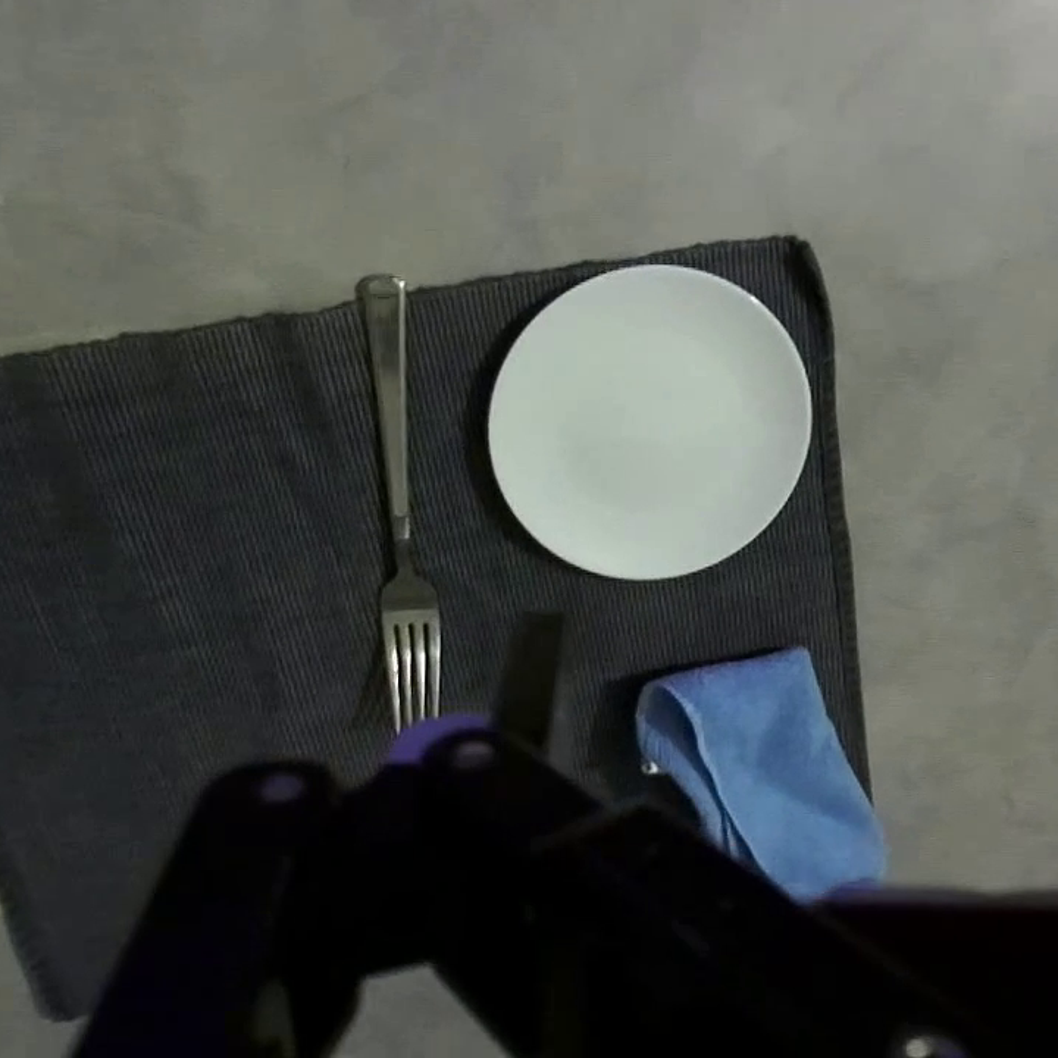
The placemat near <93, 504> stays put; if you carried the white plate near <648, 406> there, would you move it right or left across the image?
left
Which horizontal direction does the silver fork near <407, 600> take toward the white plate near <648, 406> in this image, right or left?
right
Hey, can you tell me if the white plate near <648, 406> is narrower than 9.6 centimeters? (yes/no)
no
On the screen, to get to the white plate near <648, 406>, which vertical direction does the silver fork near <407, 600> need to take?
up
